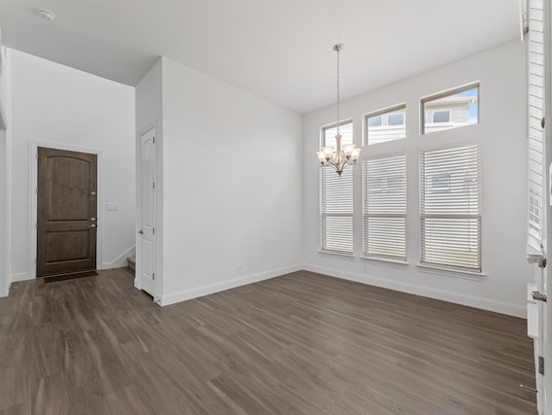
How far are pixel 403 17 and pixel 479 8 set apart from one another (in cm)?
75

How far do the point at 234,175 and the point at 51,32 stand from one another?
281 cm

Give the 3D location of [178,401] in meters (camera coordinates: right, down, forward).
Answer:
(-0.68, 1.35, 1.80)

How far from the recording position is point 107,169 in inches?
228

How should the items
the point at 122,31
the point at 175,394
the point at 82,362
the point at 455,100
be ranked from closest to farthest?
the point at 175,394
the point at 82,362
the point at 122,31
the point at 455,100

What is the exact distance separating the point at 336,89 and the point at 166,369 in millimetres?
4640

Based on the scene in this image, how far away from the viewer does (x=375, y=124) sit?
4570 millimetres

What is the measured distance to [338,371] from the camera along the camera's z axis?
211 cm

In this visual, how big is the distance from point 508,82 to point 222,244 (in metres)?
4.51

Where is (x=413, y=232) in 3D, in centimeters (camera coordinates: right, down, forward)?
(218, 40, 401)

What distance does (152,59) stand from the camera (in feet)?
12.1

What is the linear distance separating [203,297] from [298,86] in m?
3.80

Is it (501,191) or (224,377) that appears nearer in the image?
(224,377)

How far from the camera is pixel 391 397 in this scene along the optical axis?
1.81m

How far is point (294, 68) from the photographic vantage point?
387 cm

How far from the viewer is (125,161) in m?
6.02

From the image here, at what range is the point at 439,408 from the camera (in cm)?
170

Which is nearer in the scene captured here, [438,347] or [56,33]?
[438,347]

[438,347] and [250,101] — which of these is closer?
[438,347]

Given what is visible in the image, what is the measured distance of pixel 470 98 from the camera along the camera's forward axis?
141 inches

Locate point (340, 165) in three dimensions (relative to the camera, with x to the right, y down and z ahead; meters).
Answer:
(0.92, -0.60, 3.65)

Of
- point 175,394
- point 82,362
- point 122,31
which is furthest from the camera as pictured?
point 122,31

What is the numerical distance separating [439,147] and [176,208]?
13.0 feet
